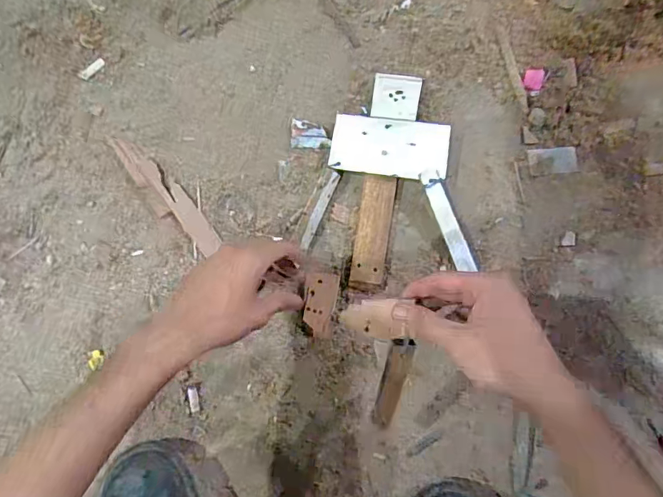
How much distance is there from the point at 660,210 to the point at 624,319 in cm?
13.2

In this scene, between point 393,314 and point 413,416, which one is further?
point 413,416

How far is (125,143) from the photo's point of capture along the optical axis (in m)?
0.509

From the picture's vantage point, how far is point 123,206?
0.503m

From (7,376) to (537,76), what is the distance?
65.6cm

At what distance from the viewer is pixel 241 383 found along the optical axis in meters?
0.492

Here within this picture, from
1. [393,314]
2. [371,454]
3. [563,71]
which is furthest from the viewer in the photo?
[563,71]

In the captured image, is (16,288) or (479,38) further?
(479,38)

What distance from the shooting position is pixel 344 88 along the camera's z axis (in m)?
0.522

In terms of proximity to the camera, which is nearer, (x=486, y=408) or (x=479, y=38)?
(x=486, y=408)

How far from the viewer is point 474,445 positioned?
1.599ft

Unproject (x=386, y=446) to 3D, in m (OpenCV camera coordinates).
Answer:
(0.057, 0.206, 0.488)

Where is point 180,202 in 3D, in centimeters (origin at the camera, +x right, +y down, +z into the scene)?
(-16.2, -4.9, 50.5)

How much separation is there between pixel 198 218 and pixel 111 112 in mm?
151

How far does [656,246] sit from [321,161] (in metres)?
0.382

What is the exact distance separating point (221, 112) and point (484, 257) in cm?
32.7

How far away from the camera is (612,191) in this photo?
0.532 meters

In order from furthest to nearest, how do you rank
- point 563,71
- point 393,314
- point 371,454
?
1. point 563,71
2. point 371,454
3. point 393,314

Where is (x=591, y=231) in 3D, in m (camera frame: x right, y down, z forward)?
(0.290, -0.019, 0.526)

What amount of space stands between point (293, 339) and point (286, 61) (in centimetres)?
30.6

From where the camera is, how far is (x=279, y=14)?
52.8 cm

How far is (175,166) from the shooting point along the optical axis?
19.97 inches

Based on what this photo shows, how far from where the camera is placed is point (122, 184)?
1.658ft
